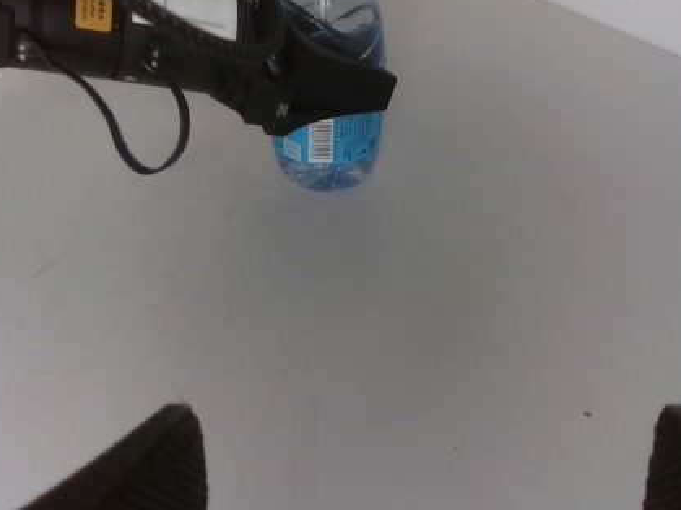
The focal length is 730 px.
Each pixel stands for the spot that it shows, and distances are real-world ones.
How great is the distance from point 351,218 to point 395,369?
0.115 m

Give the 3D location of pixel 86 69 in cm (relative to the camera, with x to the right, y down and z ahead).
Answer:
(-11.3, -8.4, 33.9)

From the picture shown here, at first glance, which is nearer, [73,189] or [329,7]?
[329,7]

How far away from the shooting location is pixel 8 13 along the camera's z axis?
31.1 cm

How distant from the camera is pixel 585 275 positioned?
1.361 feet

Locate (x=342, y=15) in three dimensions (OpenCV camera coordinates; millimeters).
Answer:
(1, -128, 394)

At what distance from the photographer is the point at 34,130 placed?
513 mm

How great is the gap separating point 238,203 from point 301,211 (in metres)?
0.040

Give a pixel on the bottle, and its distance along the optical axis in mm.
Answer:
(325, 142), 434 mm

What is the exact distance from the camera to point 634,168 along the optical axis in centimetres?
47.9

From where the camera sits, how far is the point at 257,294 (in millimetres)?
408

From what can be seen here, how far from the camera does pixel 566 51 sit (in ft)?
1.906

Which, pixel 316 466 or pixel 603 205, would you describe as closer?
pixel 316 466

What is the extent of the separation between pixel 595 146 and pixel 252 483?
322 mm

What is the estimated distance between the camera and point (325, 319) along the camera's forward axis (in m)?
0.395

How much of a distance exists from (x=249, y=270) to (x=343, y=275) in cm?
5.4

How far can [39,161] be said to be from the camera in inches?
19.23

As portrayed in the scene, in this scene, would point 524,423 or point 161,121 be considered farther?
point 161,121
